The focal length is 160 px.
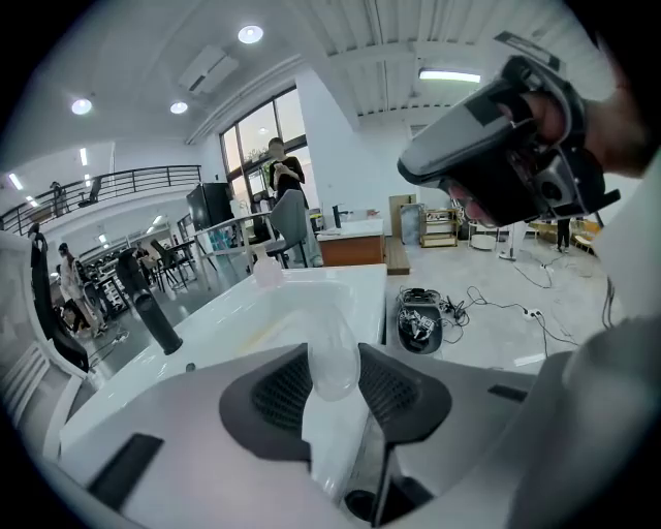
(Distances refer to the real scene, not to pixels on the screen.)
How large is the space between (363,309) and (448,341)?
3.607 feet

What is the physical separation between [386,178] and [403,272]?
2.419 metres

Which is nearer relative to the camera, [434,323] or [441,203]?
[434,323]

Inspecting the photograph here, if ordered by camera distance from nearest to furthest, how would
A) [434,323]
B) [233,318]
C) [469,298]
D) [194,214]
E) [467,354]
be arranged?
[233,318], [467,354], [434,323], [469,298], [194,214]

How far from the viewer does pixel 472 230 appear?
2.268m

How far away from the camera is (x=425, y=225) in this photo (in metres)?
2.773

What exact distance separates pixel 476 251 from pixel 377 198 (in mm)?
2316

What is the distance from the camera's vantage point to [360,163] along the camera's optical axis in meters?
3.163

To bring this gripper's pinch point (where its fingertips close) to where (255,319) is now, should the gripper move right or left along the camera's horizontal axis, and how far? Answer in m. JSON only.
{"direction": "left", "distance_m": 0.177}

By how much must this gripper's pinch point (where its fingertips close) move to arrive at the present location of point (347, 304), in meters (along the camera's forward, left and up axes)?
(0.159, -0.019, -0.013)

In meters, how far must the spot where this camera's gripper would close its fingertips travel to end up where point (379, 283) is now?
0.211

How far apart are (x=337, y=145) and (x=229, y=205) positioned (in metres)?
2.958

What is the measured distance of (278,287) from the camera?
0.377 m

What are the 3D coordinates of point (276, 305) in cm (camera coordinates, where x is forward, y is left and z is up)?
(35.3, 13.3, -9.2)

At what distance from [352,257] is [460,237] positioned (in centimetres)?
307.2

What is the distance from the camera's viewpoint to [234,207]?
1.346 meters

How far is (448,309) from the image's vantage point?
112.7 cm

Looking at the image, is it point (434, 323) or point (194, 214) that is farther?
point (194, 214)

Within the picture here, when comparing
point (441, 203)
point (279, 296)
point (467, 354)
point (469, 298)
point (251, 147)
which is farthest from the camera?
point (251, 147)

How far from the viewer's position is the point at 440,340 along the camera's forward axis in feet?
2.900

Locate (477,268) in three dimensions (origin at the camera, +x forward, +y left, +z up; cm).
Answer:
(163.6, -193.4, -2.0)

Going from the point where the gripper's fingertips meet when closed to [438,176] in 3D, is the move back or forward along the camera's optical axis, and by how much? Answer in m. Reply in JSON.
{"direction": "back", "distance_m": 0.021}

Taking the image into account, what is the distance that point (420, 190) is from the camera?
119.21 inches

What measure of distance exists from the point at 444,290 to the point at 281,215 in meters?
1.687

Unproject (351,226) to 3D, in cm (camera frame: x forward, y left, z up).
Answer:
(117.9, -14.9, 30.8)

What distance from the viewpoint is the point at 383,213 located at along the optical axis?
345.8 cm

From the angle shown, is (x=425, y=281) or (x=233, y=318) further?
(x=425, y=281)
